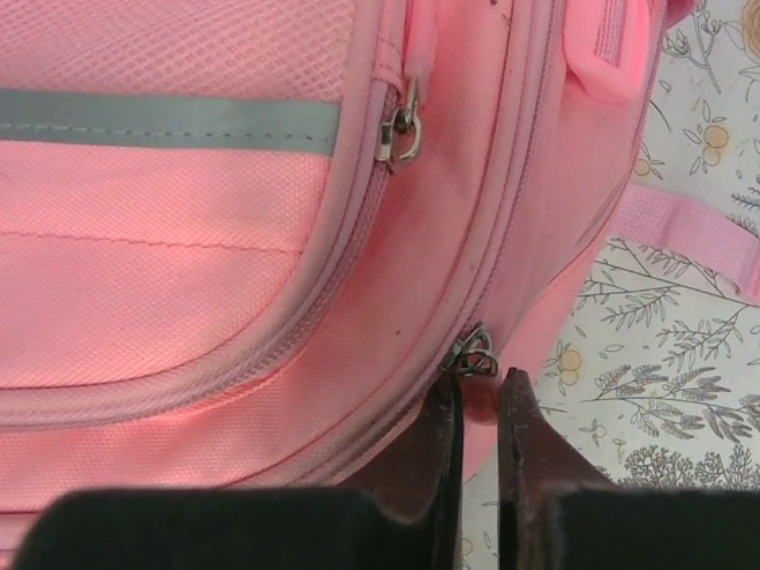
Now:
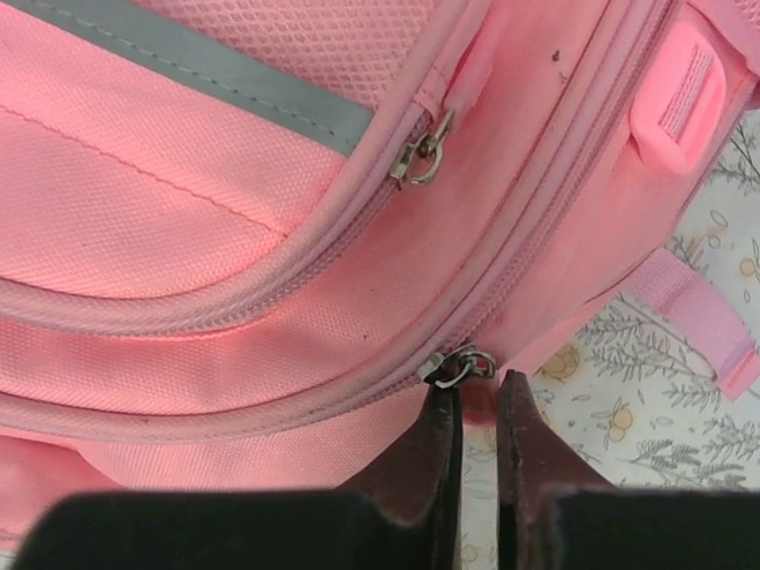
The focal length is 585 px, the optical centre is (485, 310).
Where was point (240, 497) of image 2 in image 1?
on the gripper
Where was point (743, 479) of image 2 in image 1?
[717, 378]
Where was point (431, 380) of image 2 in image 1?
moved
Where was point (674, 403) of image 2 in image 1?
[617, 327]
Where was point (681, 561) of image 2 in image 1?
on the gripper
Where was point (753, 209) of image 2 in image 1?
hidden
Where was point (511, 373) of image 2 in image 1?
on the gripper
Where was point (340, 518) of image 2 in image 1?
on the gripper
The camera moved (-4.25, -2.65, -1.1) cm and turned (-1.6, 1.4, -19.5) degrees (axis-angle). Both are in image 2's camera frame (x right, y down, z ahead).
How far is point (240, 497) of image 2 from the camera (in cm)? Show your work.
Same point in image 1: it moves with the camera, so can't triangulate
Estimated depth ≈ 3.4 cm
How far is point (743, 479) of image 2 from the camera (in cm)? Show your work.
Same point in image 1: (717, 378)
Lens distortion: small
Corrected for the turn = (717, 378) rotated by (1.6, -1.4, 19.5) degrees = (667, 431)
Disparity in x = 667 - 743 = -76 px
Pixels from centre = 667 - 485 = 182 px
Depth = (focal length * move right - pixels from centre * move ahead) / disparity = (585 * (-4.25) - 182 * (-1.1)) / (-76) = (-2486.25 - (-200.2)) / (-76) = -2286.05 / (-76) = 30.1 cm
